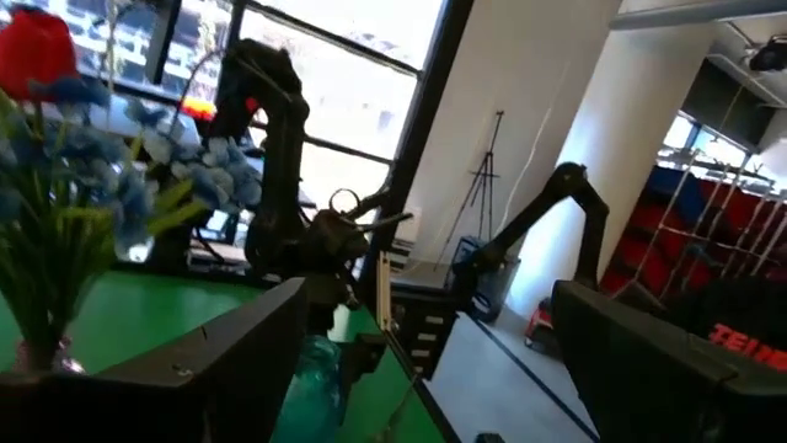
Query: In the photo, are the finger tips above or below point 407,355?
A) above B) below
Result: A) above
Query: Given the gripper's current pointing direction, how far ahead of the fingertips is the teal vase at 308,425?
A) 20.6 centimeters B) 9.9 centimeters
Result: A) 20.6 centimeters
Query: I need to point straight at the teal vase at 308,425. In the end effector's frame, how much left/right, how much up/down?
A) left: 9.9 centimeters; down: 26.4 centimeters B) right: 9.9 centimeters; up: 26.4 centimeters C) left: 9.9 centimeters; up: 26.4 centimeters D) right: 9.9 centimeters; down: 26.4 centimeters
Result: A) left: 9.9 centimeters; down: 26.4 centimeters
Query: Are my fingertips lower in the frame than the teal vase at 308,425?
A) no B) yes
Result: A) no
